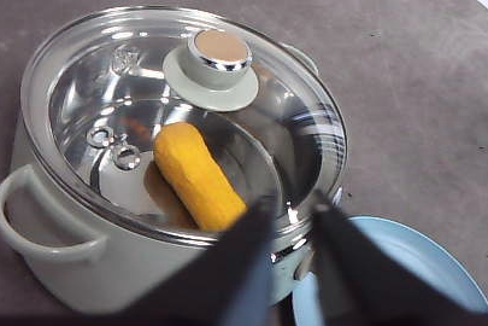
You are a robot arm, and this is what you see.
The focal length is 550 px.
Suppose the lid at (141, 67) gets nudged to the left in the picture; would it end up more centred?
No
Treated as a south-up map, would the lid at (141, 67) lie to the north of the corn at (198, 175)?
No
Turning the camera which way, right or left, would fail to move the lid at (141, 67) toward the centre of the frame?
Right
